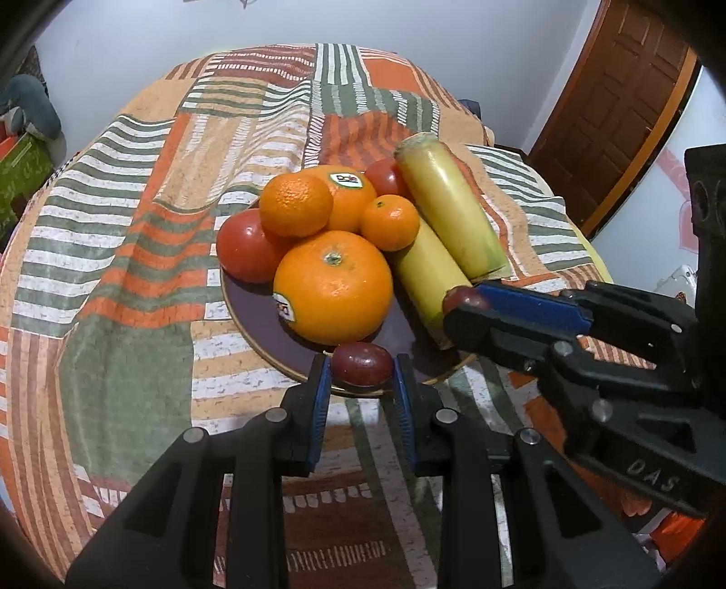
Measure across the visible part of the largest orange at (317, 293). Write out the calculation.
Physical size ≈ 5.9 cm
Opposite edges: (277, 307), (389, 270)
Size in the image = √((389 - 277)² + (307 - 270)²) = 118 px
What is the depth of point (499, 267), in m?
0.159
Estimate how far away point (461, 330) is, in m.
0.103
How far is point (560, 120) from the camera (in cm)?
132.8
